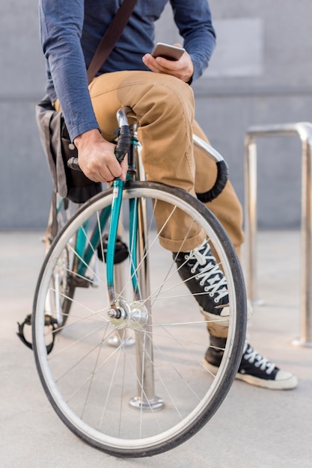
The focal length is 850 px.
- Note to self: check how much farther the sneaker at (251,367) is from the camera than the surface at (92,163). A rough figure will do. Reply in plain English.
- It's 57 cm deeper.
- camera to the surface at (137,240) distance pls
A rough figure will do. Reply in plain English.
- The depth is 252 cm.
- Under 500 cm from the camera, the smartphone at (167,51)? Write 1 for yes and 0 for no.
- 1
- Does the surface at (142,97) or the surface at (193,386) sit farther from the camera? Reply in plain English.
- My answer is the surface at (193,386).
